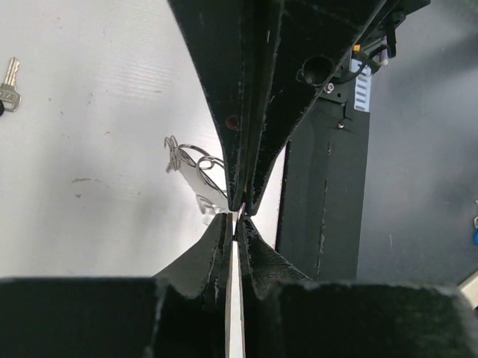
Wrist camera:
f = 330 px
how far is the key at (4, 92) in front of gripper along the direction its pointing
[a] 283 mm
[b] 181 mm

b

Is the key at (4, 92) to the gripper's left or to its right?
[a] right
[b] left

b

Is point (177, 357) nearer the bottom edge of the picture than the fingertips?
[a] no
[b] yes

b

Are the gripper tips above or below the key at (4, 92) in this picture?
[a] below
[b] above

a

